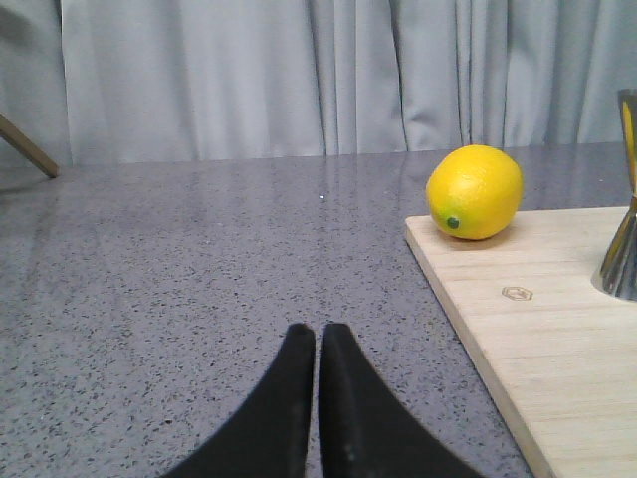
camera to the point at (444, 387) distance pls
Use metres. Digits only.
0.248
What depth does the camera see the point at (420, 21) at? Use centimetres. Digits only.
67.7
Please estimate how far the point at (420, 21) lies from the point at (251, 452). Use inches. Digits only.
27.4
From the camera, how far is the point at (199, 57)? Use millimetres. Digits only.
688
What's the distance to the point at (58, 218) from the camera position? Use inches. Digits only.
20.2
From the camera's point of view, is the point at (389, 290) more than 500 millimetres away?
Nope
